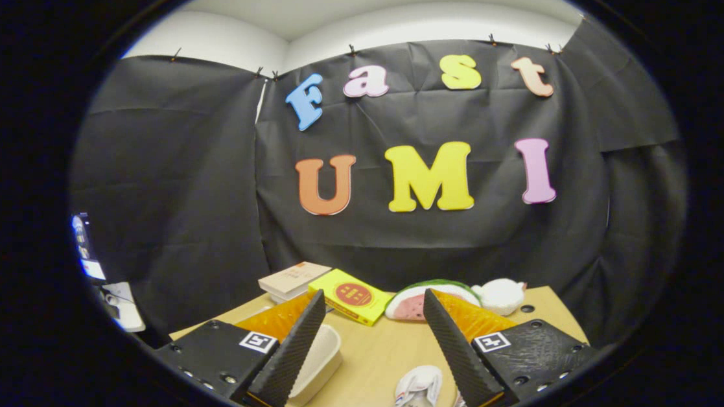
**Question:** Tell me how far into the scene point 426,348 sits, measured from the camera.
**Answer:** It's roughly 39.7 centimetres from the lens.

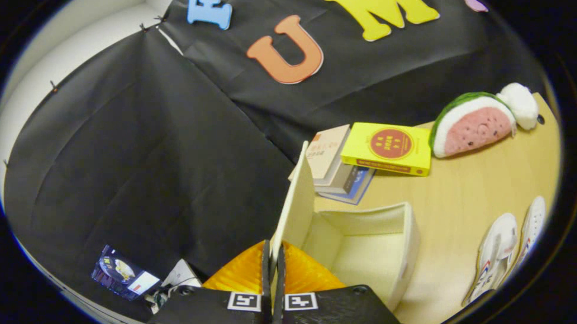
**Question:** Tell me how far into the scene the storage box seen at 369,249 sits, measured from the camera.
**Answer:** It's roughly 38.1 centimetres from the lens.

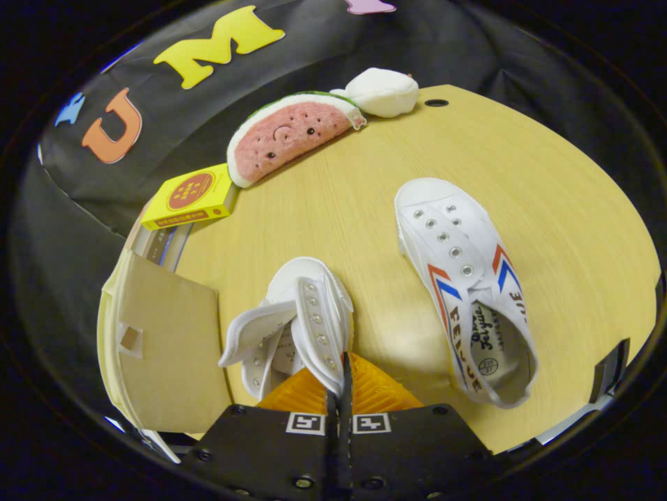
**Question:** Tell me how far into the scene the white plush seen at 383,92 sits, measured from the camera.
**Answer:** It's roughly 30.4 centimetres from the lens.

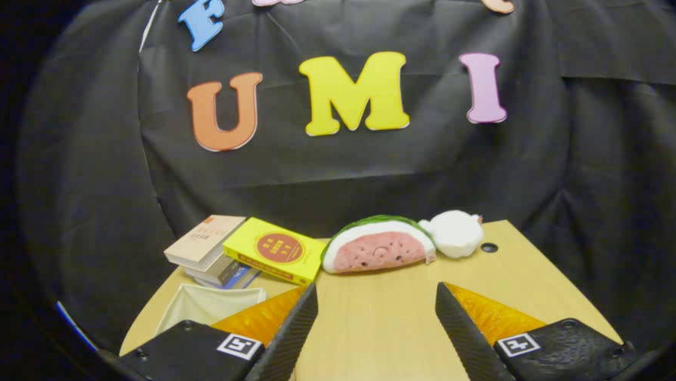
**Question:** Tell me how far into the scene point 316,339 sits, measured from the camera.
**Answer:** It's roughly 41.4 centimetres from the lens.

